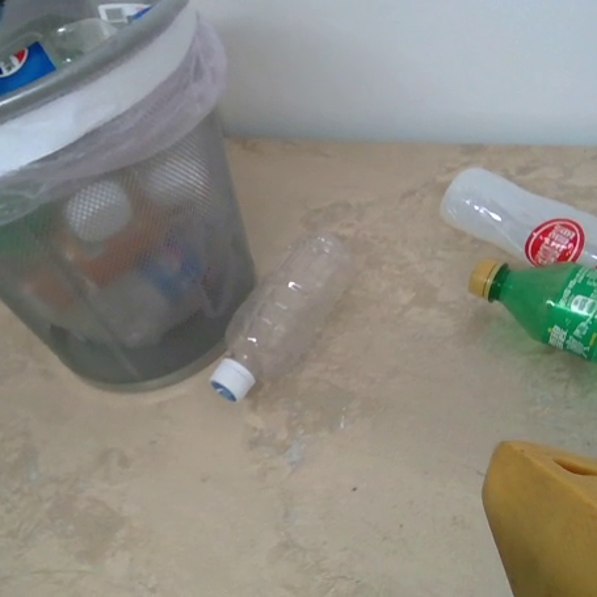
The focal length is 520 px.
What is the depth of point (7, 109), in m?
0.252
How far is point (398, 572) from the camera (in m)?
0.314
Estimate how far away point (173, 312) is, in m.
0.401
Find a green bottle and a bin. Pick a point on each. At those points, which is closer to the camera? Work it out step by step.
Green bottle: at (580, 311), depth ≈ 33.8 cm
Bin: at (110, 93), depth ≈ 27.3 cm
Comparison: 27.3 < 33.8
Closer to the camera: bin
